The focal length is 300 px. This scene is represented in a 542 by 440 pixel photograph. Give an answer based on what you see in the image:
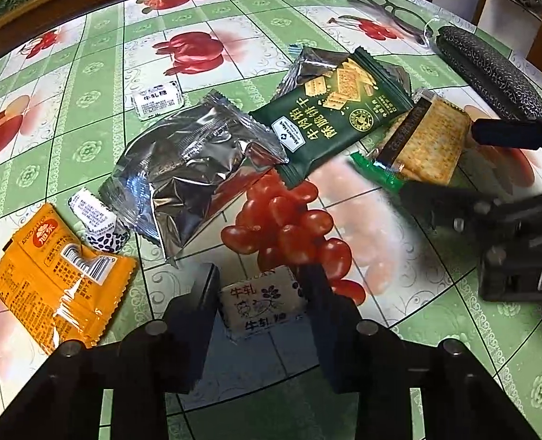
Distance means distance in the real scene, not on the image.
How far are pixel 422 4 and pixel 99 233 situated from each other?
0.462 m

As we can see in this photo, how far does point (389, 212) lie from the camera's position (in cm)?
15.0

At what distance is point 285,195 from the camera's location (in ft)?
0.499

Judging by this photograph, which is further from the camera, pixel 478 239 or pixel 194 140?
pixel 194 140

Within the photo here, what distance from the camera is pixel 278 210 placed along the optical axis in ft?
0.485

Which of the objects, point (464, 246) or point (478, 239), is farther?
point (464, 246)

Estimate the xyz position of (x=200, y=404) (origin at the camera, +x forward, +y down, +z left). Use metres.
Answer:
(0.102, 0.076, 0.028)

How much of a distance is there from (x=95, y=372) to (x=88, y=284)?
58 millimetres

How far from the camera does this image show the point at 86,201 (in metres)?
0.124

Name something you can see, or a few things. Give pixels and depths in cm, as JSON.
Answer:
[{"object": "dark green biscuit bag", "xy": [333, 115], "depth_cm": 15.4}, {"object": "small white milk candy", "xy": [264, 305], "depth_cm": 11.0}, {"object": "orange packet", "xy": [57, 283], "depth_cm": 10.7}, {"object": "silver foil bag", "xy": [188, 173], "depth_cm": 13.0}, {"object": "tabletop", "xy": [275, 432], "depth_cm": 9.7}]

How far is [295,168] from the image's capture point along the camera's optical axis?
154mm

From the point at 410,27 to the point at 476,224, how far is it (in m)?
0.311

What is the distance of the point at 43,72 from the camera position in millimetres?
229

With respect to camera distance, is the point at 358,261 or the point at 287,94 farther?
the point at 287,94

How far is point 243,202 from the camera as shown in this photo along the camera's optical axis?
5.89 inches

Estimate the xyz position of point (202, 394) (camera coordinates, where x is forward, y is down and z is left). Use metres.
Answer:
(0.104, 0.072, 0.027)

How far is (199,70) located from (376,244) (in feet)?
0.614

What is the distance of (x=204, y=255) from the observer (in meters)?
0.135
